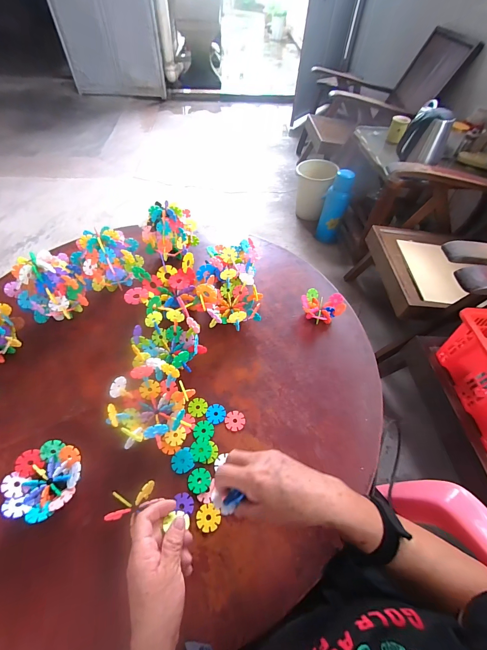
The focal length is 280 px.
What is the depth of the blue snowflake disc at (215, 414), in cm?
46.8
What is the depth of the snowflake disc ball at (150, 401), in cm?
44.1
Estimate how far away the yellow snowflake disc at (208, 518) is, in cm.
38.1
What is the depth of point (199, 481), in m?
0.406
